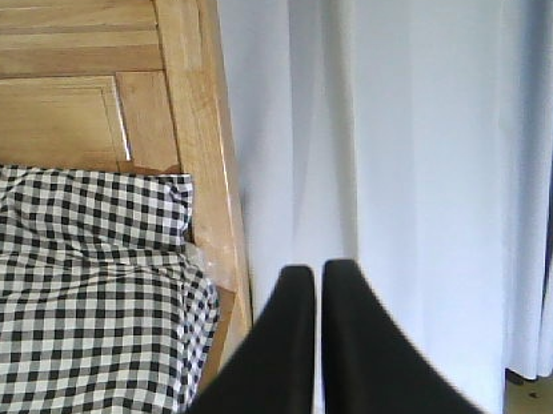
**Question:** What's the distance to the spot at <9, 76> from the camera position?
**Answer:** 0.849 m

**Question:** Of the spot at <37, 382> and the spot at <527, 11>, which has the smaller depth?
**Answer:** The spot at <37, 382>

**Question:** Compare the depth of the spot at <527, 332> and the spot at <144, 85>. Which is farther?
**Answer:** The spot at <527, 332>

